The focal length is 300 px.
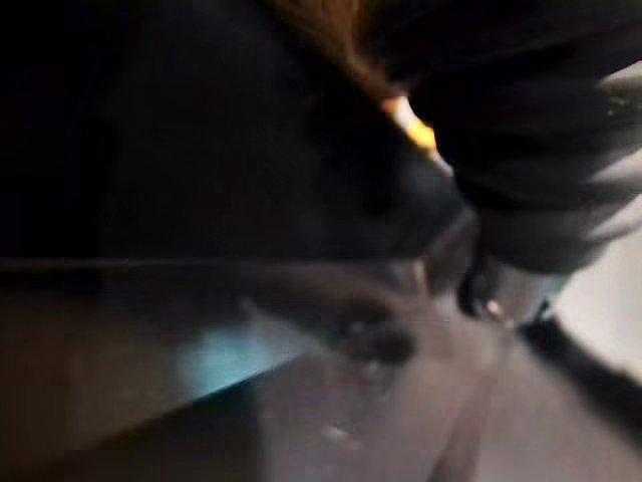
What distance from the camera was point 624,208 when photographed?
82 mm

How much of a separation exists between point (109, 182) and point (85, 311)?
0.121 ft

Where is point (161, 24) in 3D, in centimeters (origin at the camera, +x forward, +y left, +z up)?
(7.3, 4.1, 5.4)

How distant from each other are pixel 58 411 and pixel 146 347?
2.0 cm

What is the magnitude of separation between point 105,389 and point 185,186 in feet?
0.19

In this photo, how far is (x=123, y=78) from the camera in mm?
71

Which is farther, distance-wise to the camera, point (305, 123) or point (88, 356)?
point (305, 123)

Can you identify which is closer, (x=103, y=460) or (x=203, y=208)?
(x=103, y=460)

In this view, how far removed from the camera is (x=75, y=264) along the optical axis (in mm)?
73

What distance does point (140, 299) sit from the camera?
0.262 ft

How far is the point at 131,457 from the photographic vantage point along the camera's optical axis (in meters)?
0.07

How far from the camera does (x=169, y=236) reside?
0.10 m

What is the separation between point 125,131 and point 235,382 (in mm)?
74

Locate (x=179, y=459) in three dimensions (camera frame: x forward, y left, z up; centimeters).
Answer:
(7.5, 3.7, -5.1)

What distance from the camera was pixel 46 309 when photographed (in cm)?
6.7

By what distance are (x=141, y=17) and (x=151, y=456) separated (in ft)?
0.34

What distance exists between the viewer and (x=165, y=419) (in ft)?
0.25

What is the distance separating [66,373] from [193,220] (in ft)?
0.18

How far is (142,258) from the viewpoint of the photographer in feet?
0.31

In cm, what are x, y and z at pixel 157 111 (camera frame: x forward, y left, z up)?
(7.7, 4.4, 3.5)
